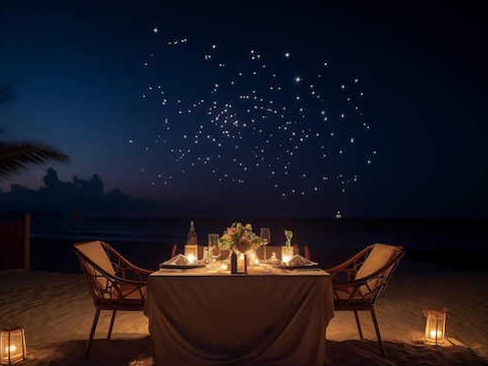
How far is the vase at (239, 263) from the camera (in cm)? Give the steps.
Endpoints: (238, 252), (238, 274)
Real size ≈ 20.0 cm
Size in pixels = 274 - 252 = 22 px
Focal length ≈ 320 px
Distance from the camera = focal length * real size / size in pixels = 320 * 20.0 / 22 = 290.9 cm
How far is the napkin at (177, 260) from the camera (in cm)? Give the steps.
Endpoints: (162, 262), (190, 262)
Real size ≈ 27.8 cm
Size in pixels = 190 - 162 = 28 px
Distance from the camera = focal length * real size / size in pixels = 320 * 27.8 / 28 = 317.7 cm
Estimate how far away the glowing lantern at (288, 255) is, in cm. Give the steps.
Endpoints: (286, 245), (286, 263)
Real size ≈ 19.0 cm
Size in pixels = 263 - 245 = 18 px
Distance from the camera = focal length * real size / size in pixels = 320 * 19.0 / 18 = 337.8 cm
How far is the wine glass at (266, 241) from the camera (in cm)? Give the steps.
Endpoints: (261, 227), (265, 260)
Real size ≈ 35.1 cm
Size in pixels = sqrt((265 - 261)^2 + (260 - 227)^2) = 33 px
Distance from the camera = focal length * real size / size in pixels = 320 * 35.1 / 33 = 340.4 cm
